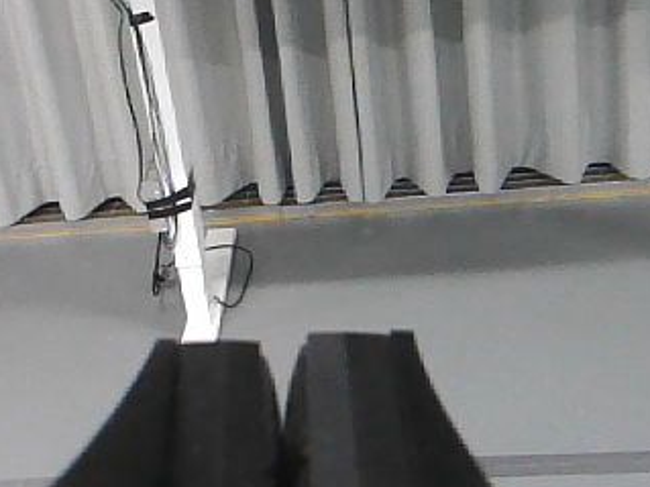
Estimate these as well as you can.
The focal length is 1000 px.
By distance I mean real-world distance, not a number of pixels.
- The spot at x=5, y=241 and the spot at x=86, y=133: distance? Roughly is fine. Spell it out.
- thirty centimetres
- What's the depth to the spot at x=133, y=221? Roughly is fine. Spell it out.
- two hundred seventeen centimetres
- camera to the spot at x=5, y=241 distance pls
Roughly is fine. Spell it out.
- two hundred eighteen centimetres
- depth of the spot at x=498, y=292
Roughly is fine. Spell it out.
- one hundred eighty-three centimetres
- how far away is the spot at x=86, y=133 from the camera in this shot
Roughly is fine. Spell it out.
- two hundred seventeen centimetres
- How far apart are the spot at x=133, y=221 and the spot at x=408, y=23 in real space, point to point? Roughly is fine. Spell it out.
- seventy-three centimetres
- distance camera the spot at x=408, y=23
Roughly is fine. Spell it out.
- one hundred ninety-six centimetres
